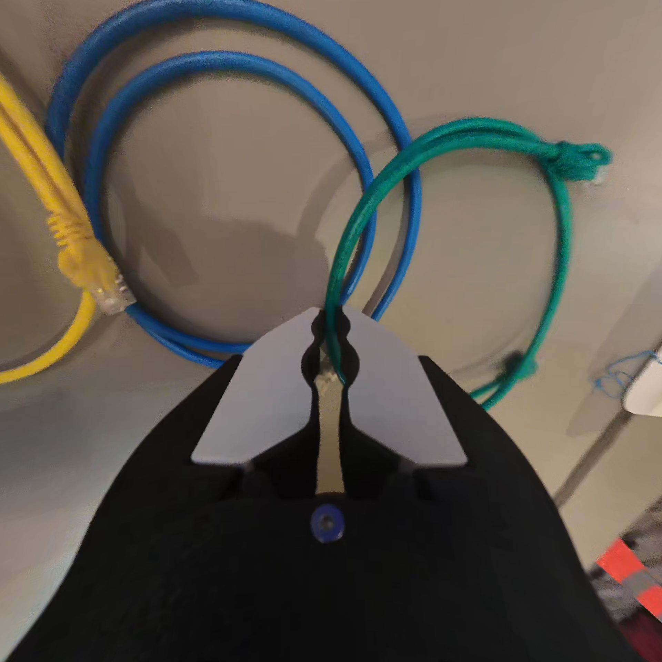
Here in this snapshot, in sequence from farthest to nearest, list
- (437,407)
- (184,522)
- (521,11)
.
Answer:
1. (521,11)
2. (437,407)
3. (184,522)

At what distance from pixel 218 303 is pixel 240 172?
0.07m

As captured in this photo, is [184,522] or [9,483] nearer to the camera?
[184,522]

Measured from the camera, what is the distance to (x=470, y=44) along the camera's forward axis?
128 millimetres

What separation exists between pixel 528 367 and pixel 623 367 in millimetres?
107

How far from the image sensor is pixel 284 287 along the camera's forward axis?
0.16 metres

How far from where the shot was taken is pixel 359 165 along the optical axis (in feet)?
0.45

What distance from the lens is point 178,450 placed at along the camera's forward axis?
0.213 ft

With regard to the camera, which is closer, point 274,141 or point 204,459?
point 204,459

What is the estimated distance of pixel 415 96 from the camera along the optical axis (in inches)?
5.22

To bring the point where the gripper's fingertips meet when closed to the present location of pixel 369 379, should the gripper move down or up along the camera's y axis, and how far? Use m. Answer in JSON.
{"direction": "down", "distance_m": 0.025}

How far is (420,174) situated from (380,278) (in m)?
0.06

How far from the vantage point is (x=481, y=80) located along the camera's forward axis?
13.5cm

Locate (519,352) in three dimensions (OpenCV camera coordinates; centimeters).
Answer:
(14.5, 1.6, 21.3)

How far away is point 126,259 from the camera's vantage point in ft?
0.46

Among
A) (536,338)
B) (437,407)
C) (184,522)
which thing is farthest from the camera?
(536,338)

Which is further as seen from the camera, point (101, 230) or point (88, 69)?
point (101, 230)

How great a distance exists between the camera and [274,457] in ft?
0.21

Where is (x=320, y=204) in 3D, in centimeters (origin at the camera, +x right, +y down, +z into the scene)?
(-0.5, -6.6, 14.6)

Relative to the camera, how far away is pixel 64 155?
119 mm

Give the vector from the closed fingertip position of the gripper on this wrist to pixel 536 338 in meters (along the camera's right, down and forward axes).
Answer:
(0.151, 0.015, 0.060)

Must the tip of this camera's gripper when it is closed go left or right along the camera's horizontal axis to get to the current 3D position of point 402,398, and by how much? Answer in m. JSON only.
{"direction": "right", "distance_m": 0.021}

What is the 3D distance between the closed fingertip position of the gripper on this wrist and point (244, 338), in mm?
60

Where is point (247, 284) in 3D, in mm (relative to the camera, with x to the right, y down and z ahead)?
(-47, -26, 156)

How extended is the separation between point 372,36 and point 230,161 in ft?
0.27

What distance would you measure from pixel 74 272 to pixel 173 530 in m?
0.11

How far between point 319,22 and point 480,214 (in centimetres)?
12.0
